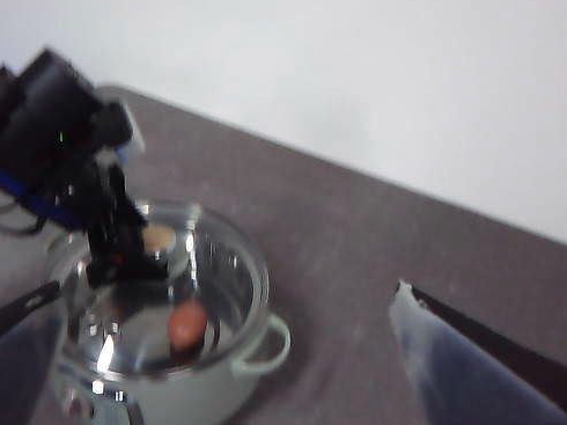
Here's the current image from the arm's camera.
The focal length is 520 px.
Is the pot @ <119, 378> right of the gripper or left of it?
Left.
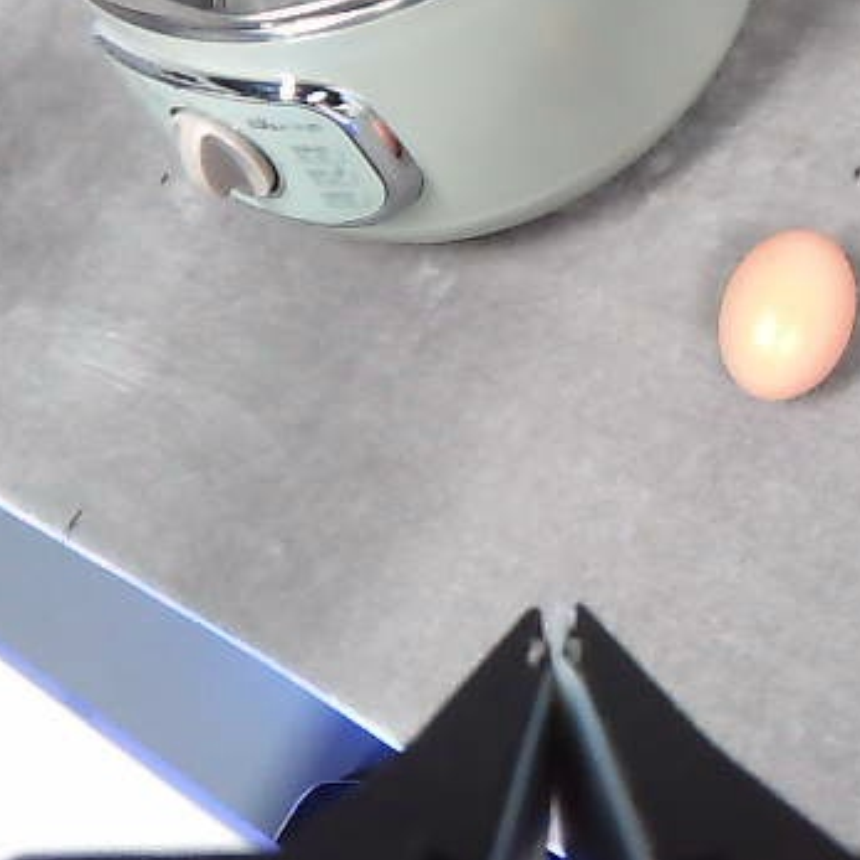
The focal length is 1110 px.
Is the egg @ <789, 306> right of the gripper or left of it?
Right.
